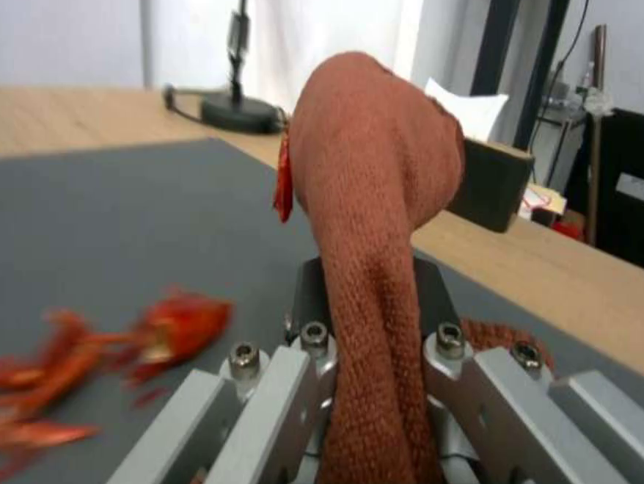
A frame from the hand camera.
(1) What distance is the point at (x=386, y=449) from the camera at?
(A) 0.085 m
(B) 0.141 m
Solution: (A) 0.085 m
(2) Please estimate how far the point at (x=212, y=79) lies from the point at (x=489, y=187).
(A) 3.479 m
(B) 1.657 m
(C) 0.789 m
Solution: (C) 0.789 m
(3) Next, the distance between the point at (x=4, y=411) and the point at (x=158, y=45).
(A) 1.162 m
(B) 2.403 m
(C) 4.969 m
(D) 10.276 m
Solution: (A) 1.162 m
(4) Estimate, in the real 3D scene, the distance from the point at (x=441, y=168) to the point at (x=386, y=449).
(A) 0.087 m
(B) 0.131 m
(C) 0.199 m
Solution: (A) 0.087 m
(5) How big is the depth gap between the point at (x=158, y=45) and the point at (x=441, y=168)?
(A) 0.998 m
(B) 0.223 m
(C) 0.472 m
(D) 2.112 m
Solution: (A) 0.998 m
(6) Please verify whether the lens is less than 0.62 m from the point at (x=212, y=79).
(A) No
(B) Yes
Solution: (A) No
